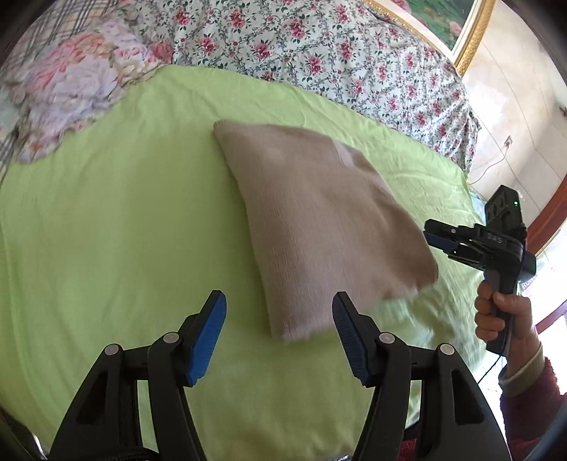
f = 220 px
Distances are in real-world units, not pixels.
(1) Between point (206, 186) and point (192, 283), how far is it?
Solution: 4.9 inches.
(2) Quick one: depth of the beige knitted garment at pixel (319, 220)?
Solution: 7.7 inches.
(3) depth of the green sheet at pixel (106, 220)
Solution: 6.8 inches.
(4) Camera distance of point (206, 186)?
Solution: 9.7 inches.
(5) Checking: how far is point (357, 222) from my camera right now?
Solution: 8.7 inches.
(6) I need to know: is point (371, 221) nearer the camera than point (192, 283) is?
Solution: No.
